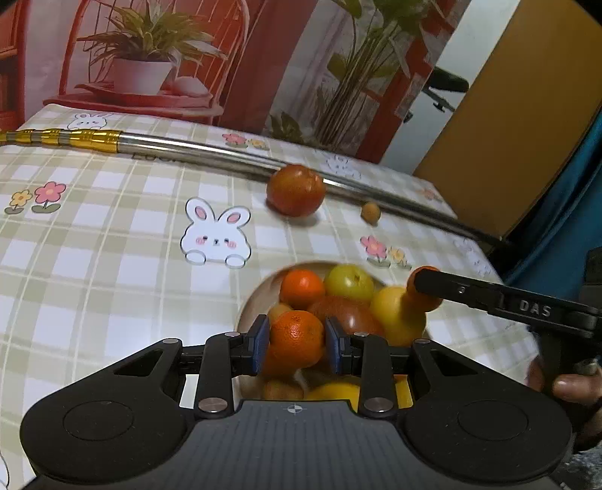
Between the point at (226,175) and the point at (496,85), which is at greater depth?
A. the point at (496,85)
B. the point at (226,175)
=> A.
Between the point at (468,271) and the point at (365,165), which is at greater depth?
A. the point at (365,165)
B. the point at (468,271)
=> A.
Between the point at (117,96) and the point at (475,172), which is at greater depth?
A. the point at (117,96)
B. the point at (475,172)
=> B.
Depth of the point at (328,45) from the viewer?
A. 514 millimeters
B. 143 millimeters
C. 76 millimeters
D. 271 millimeters
=> A.
